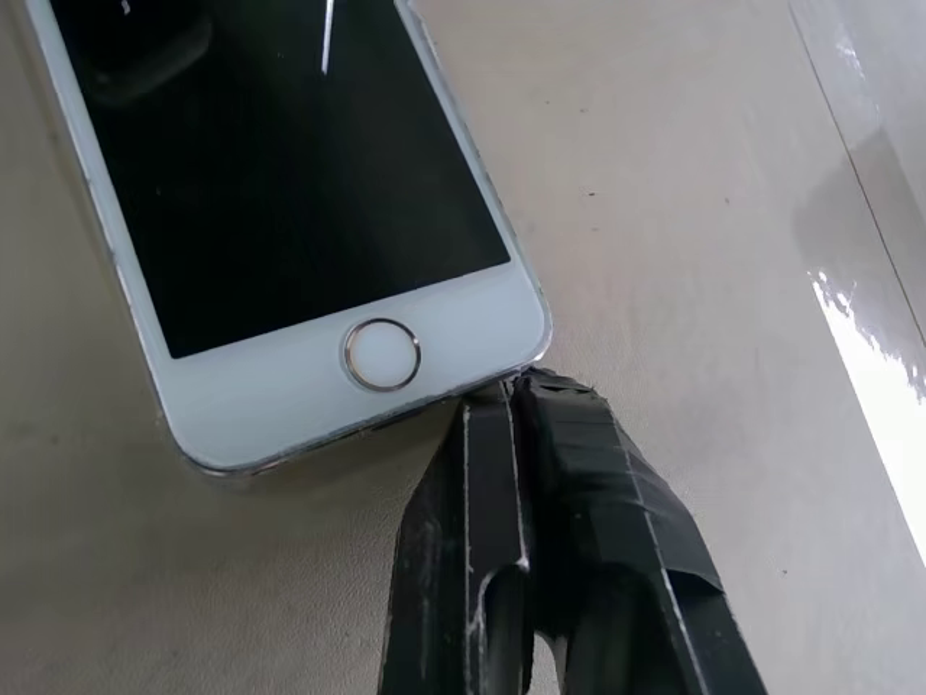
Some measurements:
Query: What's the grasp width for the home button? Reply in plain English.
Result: Approximately 1.2 centimeters.
